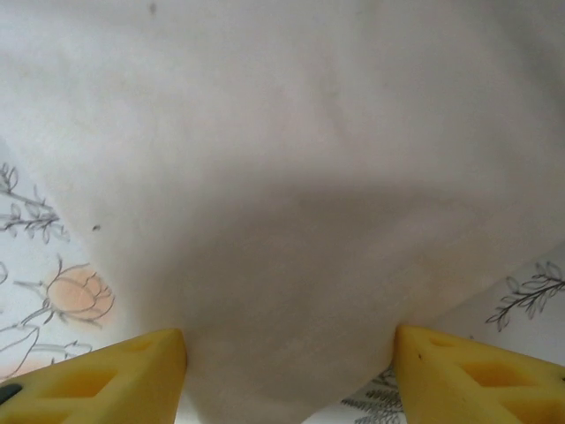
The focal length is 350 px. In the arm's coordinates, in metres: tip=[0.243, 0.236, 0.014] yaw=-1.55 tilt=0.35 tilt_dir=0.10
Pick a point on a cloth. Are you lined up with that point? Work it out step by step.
Cloth: pixel (293, 178)
Spot straight below the gripper: (289, 343)
Offset right in the image ~ 0.001 m
Offset up in the image ~ 0.044 m
Image right, in the arm's axes = (cos(yaw), sin(yaw)) = (cos(-1.55), sin(-1.55)) = (0.021, -1.000)
Image up, in the arm's axes = (-sin(yaw), cos(yaw)) = (1.000, 0.021)
Move = offset right * image right + offset up * image up = 0.001 * (0.021, -1.000) + 0.044 * (1.000, 0.021) = (0.044, 0.000) m
Goal = tip + move = (0.243, 0.236) + (0.044, 0.000) = (0.287, 0.236) m
Length of the move = sqrt(0.044**2 + 0.000**2) = 0.044 m
Lined up (within 0.02 m)? 0.044 >= 0.02, so no
